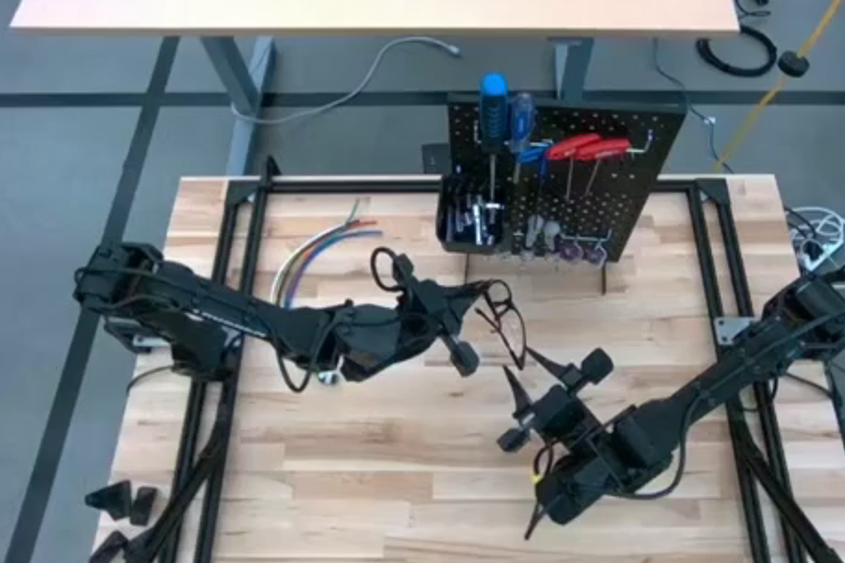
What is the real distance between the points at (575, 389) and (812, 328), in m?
0.287
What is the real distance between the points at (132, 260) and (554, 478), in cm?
55.6
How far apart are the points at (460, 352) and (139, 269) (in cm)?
40.1
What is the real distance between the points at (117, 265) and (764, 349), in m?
0.731
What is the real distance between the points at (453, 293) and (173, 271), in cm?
34.0
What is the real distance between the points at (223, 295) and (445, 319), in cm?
27.2
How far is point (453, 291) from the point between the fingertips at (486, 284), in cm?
5.3
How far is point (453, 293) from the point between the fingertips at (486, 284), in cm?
5.4
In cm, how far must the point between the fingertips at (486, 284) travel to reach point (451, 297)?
5.6
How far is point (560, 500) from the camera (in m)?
0.673
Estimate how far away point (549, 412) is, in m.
0.705
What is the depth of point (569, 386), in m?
0.768
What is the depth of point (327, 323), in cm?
74.3
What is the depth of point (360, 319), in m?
0.674
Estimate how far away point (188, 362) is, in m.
0.893
